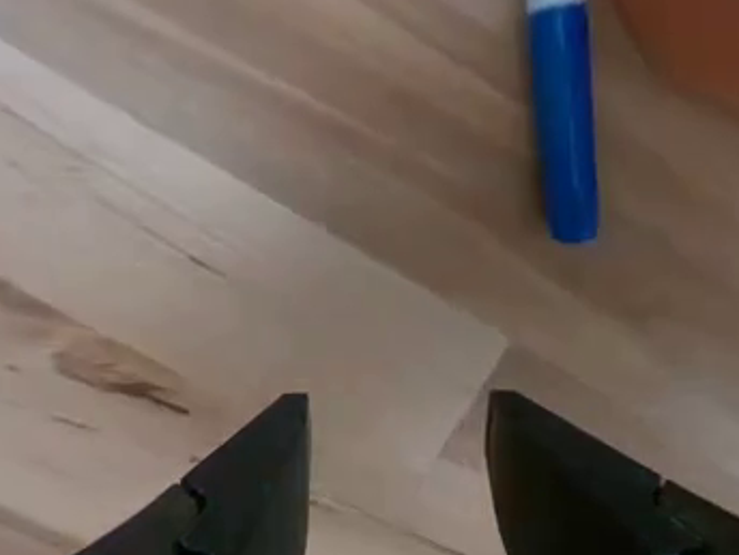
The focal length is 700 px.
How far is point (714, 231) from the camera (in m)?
0.16
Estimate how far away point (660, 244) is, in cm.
16.0
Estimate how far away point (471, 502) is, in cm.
16.8
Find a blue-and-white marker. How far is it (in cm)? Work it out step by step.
Pixel: (559, 89)
Endpoints: (530, 78), (592, 75)
Apparent size = sqrt((592 - 530)^2 + (78 - 75)^2) = 62 px
Actual size: about 1.2 cm
Depth = focal length * actual size / apparent size = 700 * 1.2 / 62 = 13.5 cm
